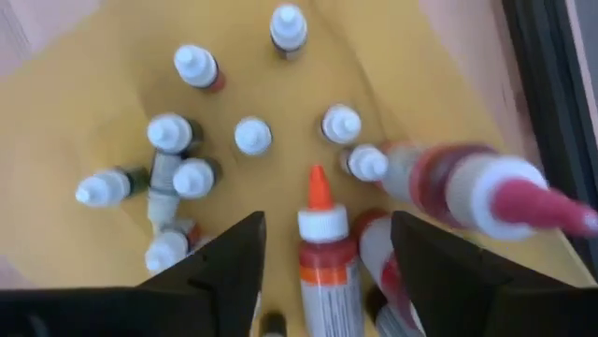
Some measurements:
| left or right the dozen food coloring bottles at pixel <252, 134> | Left. |
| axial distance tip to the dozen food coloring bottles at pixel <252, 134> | 3.8 cm. |
